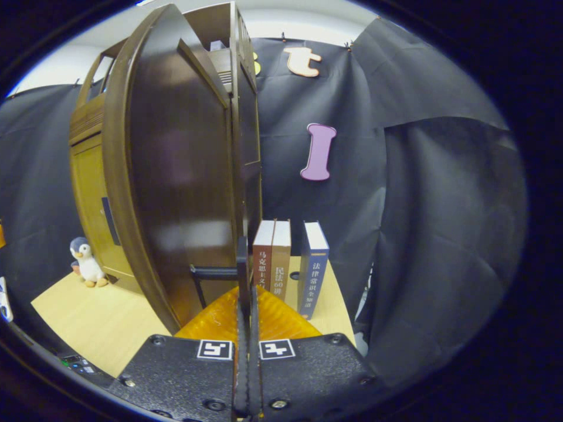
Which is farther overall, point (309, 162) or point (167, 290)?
point (309, 162)

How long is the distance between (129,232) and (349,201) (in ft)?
3.07

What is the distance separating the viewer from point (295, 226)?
947 millimetres

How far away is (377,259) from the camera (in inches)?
34.94

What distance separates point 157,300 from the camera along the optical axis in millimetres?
89

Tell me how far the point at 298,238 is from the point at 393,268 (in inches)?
20.52

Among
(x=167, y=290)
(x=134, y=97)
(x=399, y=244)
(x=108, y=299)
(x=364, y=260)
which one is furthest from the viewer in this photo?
(x=364, y=260)

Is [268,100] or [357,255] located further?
[357,255]

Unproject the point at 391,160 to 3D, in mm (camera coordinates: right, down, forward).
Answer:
(528, -262, 740)

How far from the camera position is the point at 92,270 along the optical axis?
40.2cm

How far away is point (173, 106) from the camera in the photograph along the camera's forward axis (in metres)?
0.10

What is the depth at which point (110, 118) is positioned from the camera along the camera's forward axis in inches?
1.98

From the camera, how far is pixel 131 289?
46.0cm

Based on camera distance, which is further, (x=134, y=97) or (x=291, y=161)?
(x=291, y=161)

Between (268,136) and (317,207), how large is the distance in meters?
0.45

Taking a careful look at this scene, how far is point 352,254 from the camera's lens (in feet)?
3.18

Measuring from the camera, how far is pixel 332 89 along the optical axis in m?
0.75

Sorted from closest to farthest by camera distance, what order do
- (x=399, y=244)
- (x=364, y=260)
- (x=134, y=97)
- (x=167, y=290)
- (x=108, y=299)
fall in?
(x=134, y=97) < (x=167, y=290) < (x=108, y=299) < (x=399, y=244) < (x=364, y=260)

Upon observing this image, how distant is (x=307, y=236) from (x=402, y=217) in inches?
21.32

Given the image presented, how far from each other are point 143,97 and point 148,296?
14.1 centimetres

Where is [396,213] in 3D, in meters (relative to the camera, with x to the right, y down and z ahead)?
(0.532, 0.009, 0.737)

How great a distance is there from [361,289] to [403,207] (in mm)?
659

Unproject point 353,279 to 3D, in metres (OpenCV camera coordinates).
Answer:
(0.458, 0.460, 1.009)
